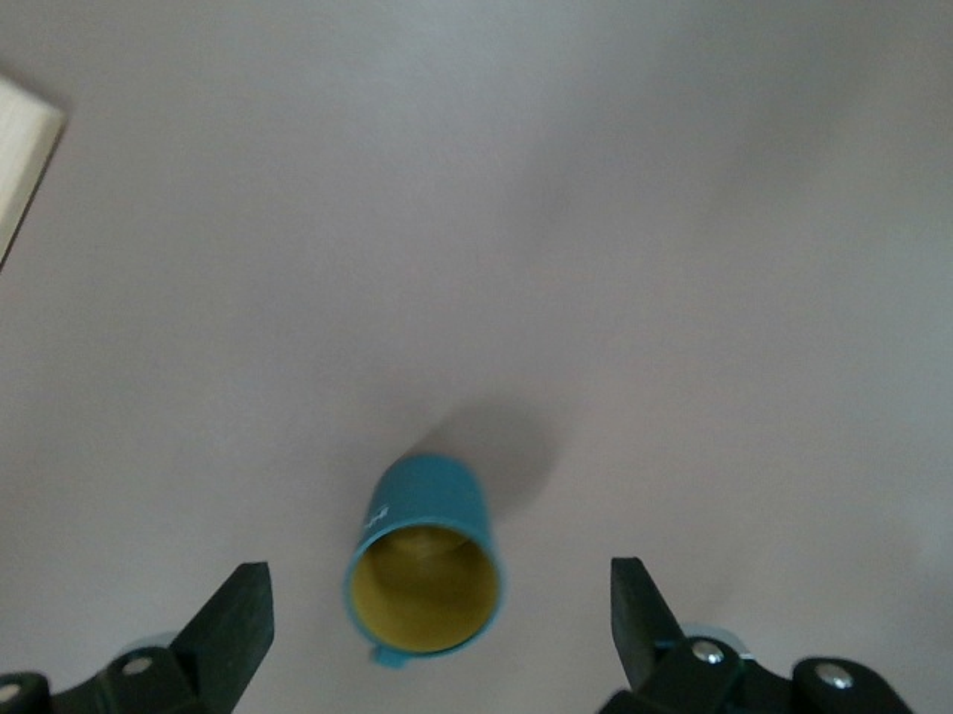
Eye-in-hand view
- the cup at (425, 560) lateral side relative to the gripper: left
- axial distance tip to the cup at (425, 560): 20.3 cm
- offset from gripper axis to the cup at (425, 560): 2.3 cm to the left and 9.6 cm down
